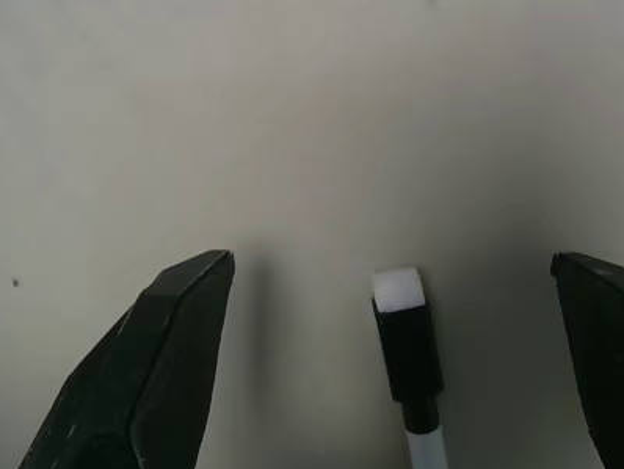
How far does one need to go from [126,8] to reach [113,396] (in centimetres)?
8.4

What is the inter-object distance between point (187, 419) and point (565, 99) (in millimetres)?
104

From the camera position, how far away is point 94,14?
0.420ft

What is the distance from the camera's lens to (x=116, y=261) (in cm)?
14.3

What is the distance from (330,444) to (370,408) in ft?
0.05

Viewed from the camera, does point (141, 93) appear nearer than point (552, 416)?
Yes

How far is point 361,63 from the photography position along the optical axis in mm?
132

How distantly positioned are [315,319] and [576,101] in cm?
7.8

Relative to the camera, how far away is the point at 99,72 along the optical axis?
0.431 ft

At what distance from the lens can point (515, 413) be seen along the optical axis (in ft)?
0.52

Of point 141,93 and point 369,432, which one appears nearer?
point 141,93

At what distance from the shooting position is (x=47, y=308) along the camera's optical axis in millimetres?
145

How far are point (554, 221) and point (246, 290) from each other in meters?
0.07

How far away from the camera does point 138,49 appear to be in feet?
0.43

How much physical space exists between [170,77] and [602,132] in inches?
3.83

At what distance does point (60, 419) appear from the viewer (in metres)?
0.08

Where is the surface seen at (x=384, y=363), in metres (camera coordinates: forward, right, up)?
(0.152, 0.018, -0.031)

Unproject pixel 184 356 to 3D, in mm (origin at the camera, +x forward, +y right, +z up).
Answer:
(98, -20, -19)

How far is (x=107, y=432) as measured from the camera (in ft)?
0.25

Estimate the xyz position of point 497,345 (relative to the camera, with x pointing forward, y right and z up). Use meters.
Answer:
(0.152, 0.046, -0.027)

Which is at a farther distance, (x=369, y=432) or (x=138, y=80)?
(x=369, y=432)
